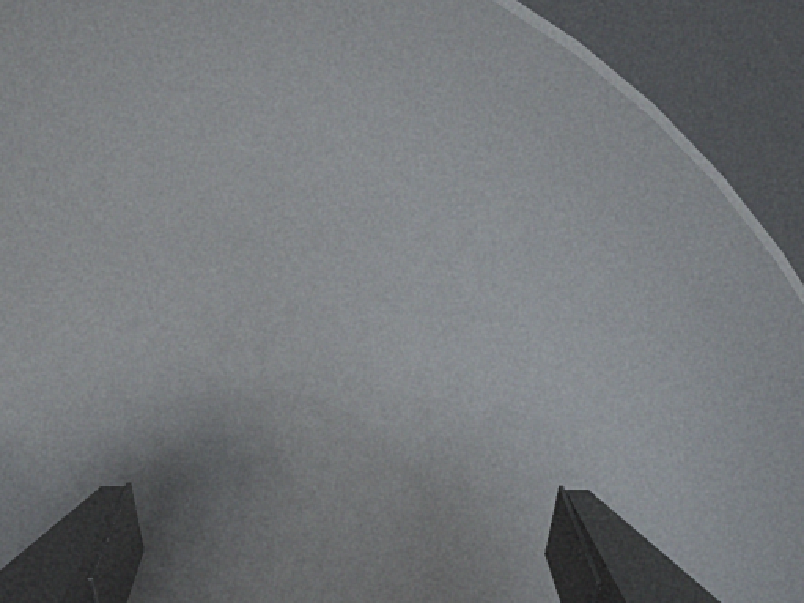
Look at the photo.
<question>What is the distance that the fingertips are from the bowl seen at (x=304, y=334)?
A) 4.6 centimetres
B) 2.1 centimetres
C) 6.7 centimetres
D) 3.1 centimetres</question>
<answer>A) 4.6 centimetres</answer>
<question>What is the distance that the fingertips are from pixel (x=362, y=167)?
A) 6.1 centimetres
B) 10.4 centimetres
C) 3.6 centimetres</question>
<answer>A) 6.1 centimetres</answer>
